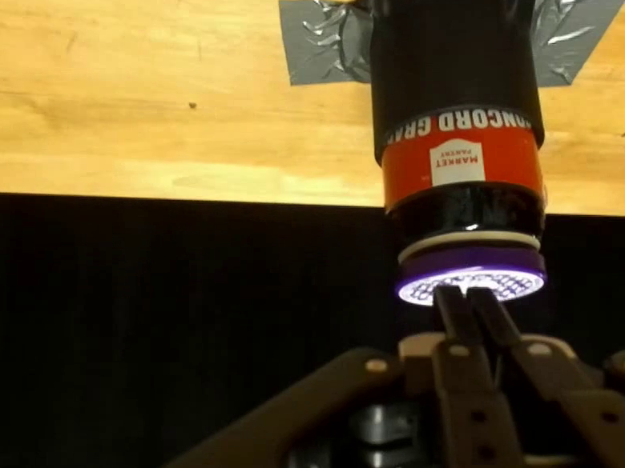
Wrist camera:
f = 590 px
Operator: what is distance of the wooden table at 84,112 to the camera
If it isn't there, say "n/a".
Robot: approx. 37.3 cm
Operator: Point to the jar, then give the depth in centimeters. If it isn't there, say "n/a".
Robot: 463,207, 22.8 cm
Operator: depth from camera for the purple lid
If it isn't there, say "n/a".
Robot: approx. 22.4 cm
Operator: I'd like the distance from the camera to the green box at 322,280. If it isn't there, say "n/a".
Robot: n/a
